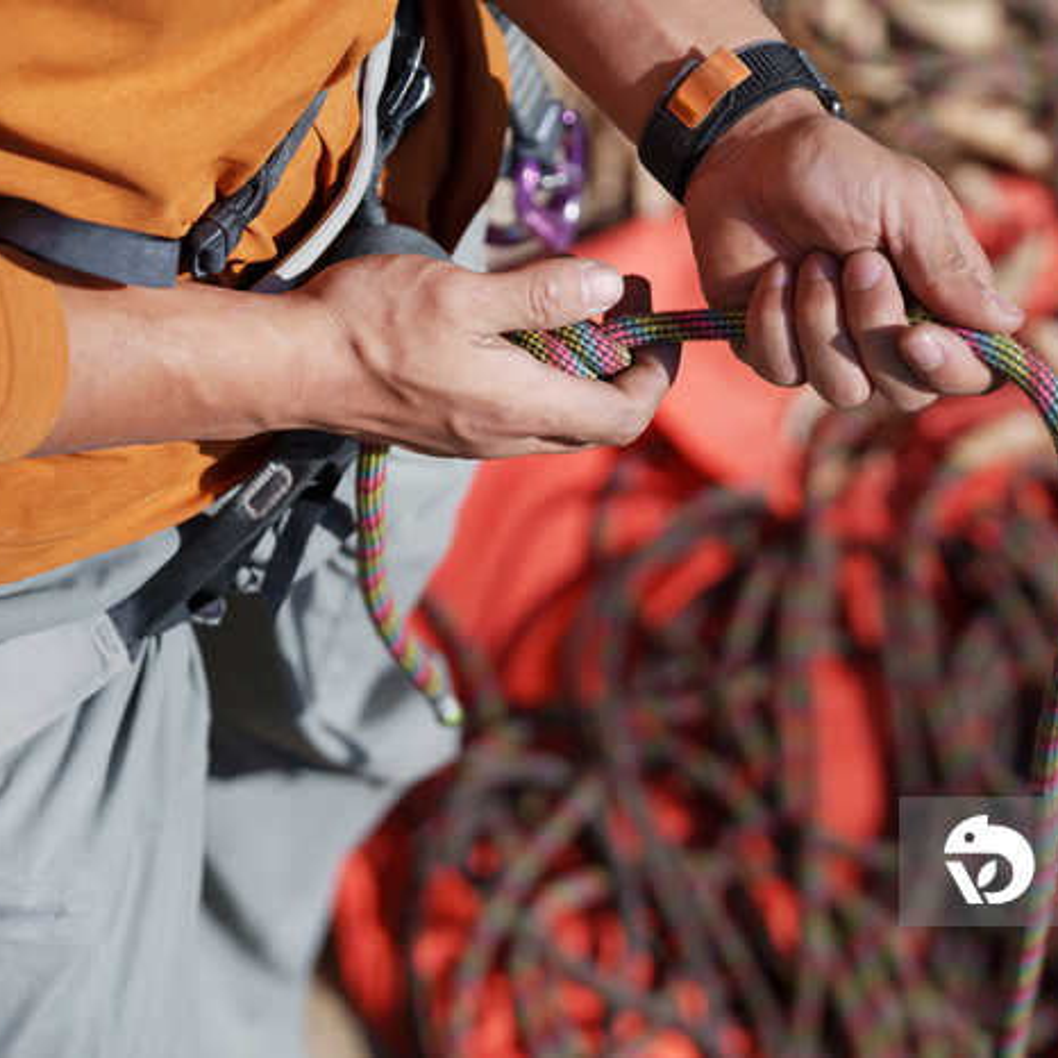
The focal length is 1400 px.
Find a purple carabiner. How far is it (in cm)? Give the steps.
Position in the image: (550, 194)
Opposite edges: (521, 241), (580, 116)
Apparent size = √((580 − 521)² + (241 − 116)²) = 138 px
True size ≈ 6.7 cm
Depth = focal length × true size / apparent size = 1400 × 6.7 / 138 = 68.0 cm
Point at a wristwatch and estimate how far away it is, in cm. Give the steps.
Position in the image: (723, 103)
Opposite edges: (641, 153), (807, 55)
Apparent size = √((807 − 641)² + (153 − 55)²) = 193 px
True size ≈ 7.3 cm
Depth = focal length × true size / apparent size = 1400 × 7.3 / 193 = 53.0 cm
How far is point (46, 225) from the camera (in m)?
0.416
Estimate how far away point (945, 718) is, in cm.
89.8
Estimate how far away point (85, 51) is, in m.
0.391
